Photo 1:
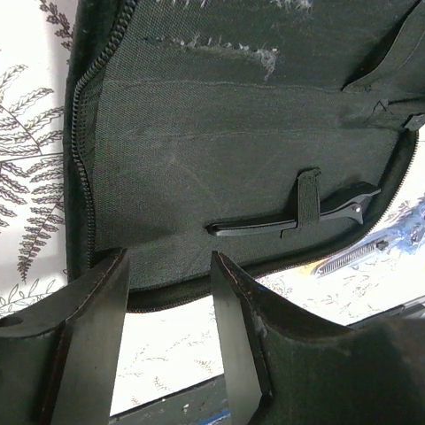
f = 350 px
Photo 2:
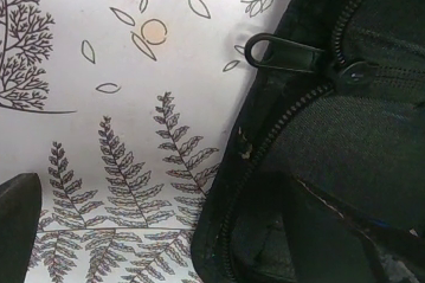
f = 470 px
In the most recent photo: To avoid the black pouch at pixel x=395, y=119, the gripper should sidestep left.
